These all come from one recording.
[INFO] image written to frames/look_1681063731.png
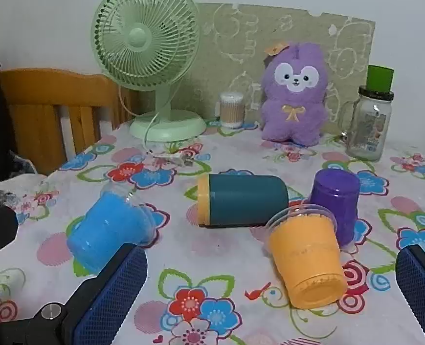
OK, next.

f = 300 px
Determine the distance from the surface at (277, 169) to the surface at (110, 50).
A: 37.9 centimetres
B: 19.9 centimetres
A
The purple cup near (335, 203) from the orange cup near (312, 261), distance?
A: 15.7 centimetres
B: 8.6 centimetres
B
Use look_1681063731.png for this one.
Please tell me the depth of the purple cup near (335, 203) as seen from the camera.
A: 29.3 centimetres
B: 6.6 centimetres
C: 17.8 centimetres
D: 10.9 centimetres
A
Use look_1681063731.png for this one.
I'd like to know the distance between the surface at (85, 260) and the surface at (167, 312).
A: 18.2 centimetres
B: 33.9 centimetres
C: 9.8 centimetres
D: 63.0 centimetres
C
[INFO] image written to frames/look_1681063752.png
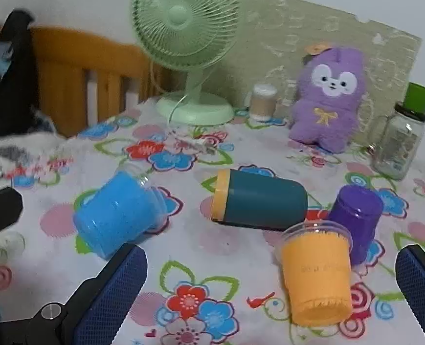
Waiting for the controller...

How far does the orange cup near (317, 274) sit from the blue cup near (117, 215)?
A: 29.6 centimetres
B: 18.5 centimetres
B
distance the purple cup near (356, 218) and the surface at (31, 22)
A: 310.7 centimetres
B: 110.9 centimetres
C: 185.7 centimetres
B
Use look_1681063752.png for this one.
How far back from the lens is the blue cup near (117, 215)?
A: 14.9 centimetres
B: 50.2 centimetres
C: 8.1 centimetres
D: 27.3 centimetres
D
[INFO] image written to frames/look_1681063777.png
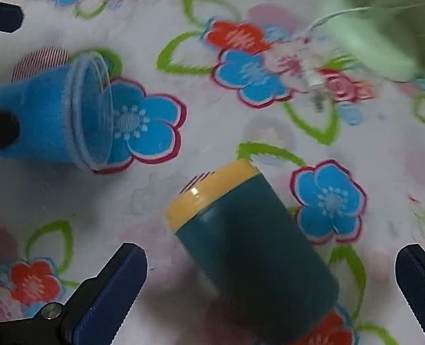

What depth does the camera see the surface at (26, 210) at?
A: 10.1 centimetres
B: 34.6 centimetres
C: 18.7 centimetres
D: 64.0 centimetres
C
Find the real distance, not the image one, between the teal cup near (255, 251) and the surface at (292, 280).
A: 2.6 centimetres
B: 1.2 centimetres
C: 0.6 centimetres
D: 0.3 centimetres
A
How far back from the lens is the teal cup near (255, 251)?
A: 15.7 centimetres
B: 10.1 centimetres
A
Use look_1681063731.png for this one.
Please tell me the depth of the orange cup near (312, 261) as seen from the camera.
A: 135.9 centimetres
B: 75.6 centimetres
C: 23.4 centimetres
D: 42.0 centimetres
C
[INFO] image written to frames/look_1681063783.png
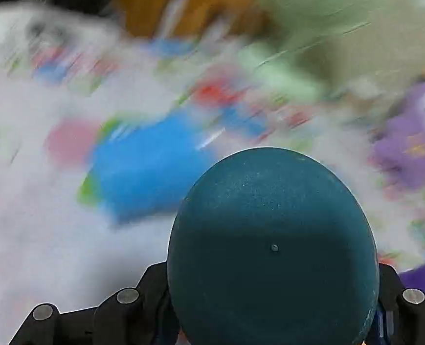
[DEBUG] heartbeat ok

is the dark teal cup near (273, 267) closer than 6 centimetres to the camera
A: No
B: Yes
A
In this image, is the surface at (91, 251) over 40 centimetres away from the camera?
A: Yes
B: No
B
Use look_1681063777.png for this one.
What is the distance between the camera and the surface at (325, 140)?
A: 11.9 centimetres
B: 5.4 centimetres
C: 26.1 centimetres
C
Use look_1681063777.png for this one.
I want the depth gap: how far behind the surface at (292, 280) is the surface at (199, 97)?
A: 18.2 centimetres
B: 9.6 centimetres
B
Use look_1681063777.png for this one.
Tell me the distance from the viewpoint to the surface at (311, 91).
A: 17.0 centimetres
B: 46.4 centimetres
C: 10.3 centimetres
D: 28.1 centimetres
D
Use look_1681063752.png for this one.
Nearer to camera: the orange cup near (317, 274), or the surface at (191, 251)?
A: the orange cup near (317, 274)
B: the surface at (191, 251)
A
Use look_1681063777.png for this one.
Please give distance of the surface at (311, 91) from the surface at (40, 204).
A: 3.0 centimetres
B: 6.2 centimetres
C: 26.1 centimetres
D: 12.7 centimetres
C
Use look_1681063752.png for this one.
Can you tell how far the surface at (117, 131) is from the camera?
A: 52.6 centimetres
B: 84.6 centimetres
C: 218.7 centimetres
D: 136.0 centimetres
A
